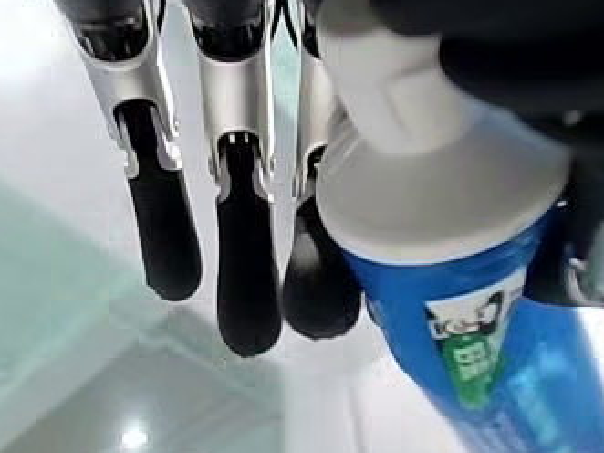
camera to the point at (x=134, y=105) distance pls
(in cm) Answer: 13.1 centimetres
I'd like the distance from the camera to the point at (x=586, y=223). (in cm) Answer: 8.0 centimetres
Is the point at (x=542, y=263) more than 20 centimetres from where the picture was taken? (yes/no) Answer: No
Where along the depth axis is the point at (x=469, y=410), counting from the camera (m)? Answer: 0.117 metres
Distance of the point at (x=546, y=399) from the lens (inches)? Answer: 4.6 inches
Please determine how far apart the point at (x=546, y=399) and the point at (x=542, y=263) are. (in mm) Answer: 38 millimetres
